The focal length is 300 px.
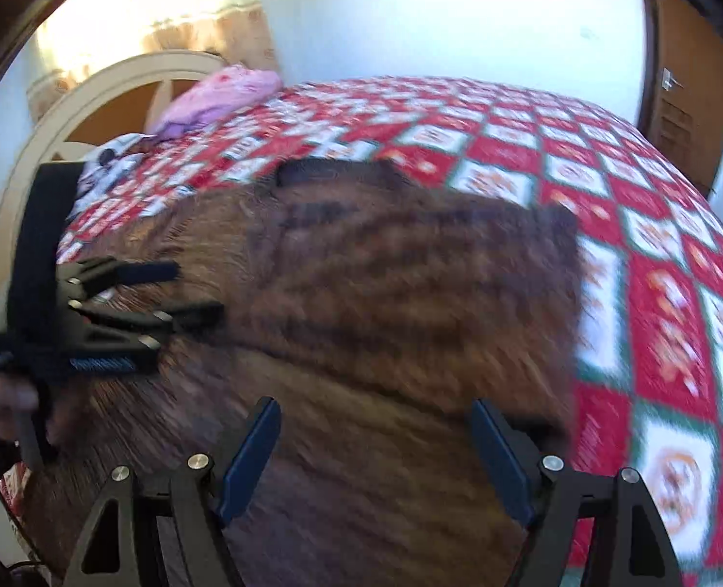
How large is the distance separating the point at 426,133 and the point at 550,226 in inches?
10.09

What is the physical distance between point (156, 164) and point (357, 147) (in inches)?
27.54

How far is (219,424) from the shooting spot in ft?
0.433

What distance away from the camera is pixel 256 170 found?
40.0 centimetres

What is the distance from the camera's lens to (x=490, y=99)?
577mm

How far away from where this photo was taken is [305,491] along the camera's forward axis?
0.354 feet

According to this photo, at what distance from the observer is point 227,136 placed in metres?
0.606

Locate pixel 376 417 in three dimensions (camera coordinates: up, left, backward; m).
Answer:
(-0.056, -0.007, -0.127)

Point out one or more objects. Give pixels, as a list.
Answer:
- cream headboard (80, 107)

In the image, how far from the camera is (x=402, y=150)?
1.084 ft

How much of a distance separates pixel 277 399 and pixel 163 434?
78 millimetres

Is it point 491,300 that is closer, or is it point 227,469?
point 227,469

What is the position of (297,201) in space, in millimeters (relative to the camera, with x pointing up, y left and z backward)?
(89, 62, -274)

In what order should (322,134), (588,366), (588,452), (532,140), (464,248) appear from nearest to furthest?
(588,452) → (588,366) → (464,248) → (532,140) → (322,134)

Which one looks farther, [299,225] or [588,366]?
[299,225]

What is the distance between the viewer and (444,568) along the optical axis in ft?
0.250

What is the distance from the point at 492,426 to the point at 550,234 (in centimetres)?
15.3

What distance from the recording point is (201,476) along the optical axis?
5.9 cm
